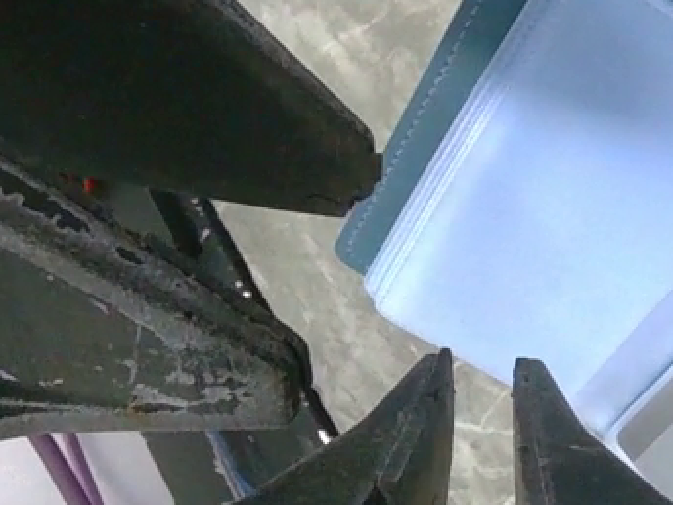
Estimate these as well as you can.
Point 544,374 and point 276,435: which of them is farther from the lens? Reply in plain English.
The more distant is point 276,435.
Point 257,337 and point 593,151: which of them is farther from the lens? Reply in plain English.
The more distant is point 593,151.
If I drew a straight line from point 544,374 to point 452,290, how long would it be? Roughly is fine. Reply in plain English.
It's about 6 centimetres.
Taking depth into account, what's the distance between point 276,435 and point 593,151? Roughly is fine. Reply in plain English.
It comes to 20 centimetres.
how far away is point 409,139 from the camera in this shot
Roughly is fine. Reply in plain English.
18 centimetres.
